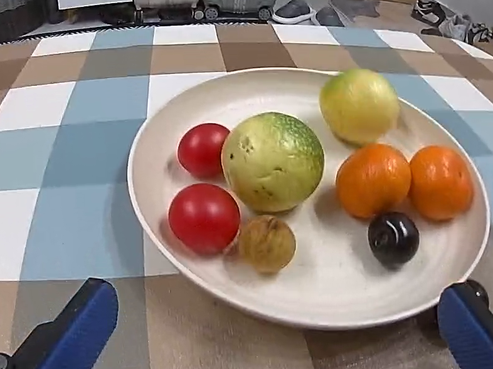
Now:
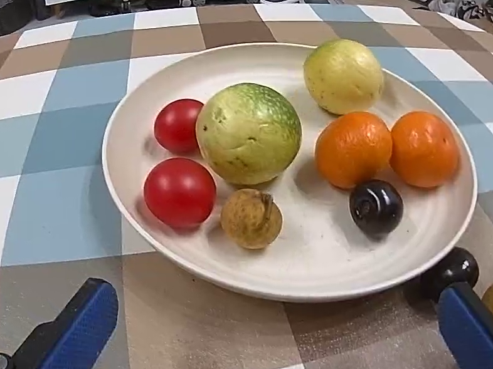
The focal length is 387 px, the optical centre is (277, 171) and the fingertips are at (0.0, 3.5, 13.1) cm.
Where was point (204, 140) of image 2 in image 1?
[231, 168]
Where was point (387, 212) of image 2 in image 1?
[405, 243]
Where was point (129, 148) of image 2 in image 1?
[153, 170]
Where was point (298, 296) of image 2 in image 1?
[318, 323]
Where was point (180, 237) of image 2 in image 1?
[203, 260]
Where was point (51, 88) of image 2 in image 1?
[70, 100]
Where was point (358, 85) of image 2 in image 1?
[376, 116]
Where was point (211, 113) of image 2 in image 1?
[238, 142]
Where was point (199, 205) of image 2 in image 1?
[223, 230]
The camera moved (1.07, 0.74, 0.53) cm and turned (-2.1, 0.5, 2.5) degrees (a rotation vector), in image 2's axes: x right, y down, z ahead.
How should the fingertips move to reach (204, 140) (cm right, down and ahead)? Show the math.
Match in image 1: (231, 168)
Lens distortion: small
With the camera's turn undone = (231, 168) rotated by (2.1, -0.5, -2.5) degrees = (227, 156)
Disparity in x = 227 - 204 = 23 px
Pixels from centre = 227 - 277 = -50 px
Depth = (focal length · move right - pixels from centre · move ahead) / disparity = (387 · 1.07 - (-50) · 0.53) / 23 = (414.09 - (-26.5)) / 23 = 440.59 / 23 = 19.2 cm
Right of the camera = (x - centre x) · depth / focal length = (204 - 277) · 19.2 / 387 = -3.6 cm
Down from the camera = (y - centre y) · depth / focal length = (140 - 171) · 19.2 / 387 = -1.5 cm
Offset = (right, down, depth) - fingertips = (-3.6, -1.5, 19.2) - (0.0, 3.5, 13.1) = (-3.6, -5.0, 6.1) cm
Is that point where the fingertips would close? no
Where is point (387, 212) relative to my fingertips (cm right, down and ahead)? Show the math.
Match in image 1: (405, 243)
Lens distortion: too large to triangulate
Estimated depth ≈ 18.6 cm
Right of the camera ≈ 5.5 cm
Down from the camera ≈ 2.0 cm
Offset = (right, down, depth) - fingertips = (5.5, 2.0, 18.6) - (0.0, 3.5, 13.1) = (5.5, -1.5, 5.5) cm
Is that point where the fingertips would close? no
